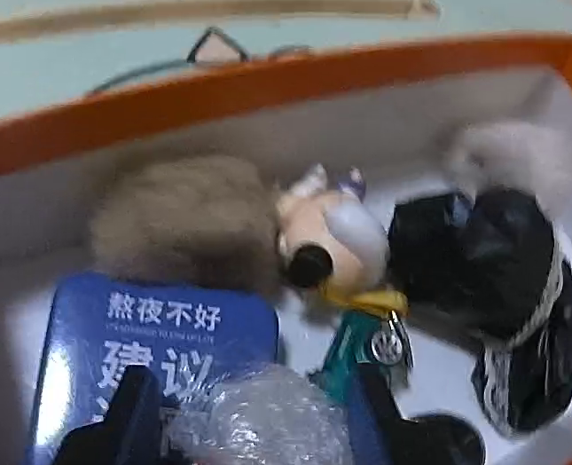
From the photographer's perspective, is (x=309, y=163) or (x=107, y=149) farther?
(x=309, y=163)

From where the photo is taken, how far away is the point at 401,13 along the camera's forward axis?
27.1cm

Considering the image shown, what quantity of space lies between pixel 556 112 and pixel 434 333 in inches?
4.20

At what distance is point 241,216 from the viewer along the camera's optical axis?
0.145 meters

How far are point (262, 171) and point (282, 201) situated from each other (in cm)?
1.3

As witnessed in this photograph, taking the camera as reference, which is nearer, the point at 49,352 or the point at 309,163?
the point at 49,352

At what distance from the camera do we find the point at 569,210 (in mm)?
213

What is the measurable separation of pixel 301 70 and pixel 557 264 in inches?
3.85

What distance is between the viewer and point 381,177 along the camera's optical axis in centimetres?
20.0

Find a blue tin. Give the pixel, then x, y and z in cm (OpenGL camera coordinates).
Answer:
(154, 338), at (-3.4, -2.7, -13.7)

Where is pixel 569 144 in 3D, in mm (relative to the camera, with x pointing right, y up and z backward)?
(118, 36, -203)

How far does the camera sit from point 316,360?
6.50 inches

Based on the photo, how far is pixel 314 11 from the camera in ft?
0.836

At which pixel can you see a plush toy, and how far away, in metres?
(332, 240), 0.155 metres

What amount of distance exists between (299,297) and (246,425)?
70mm

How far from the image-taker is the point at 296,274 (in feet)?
0.507

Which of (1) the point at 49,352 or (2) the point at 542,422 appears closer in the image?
(1) the point at 49,352

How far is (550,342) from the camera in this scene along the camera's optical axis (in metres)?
0.158

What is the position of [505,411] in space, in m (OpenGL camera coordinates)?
(0.073, -0.059, -0.164)
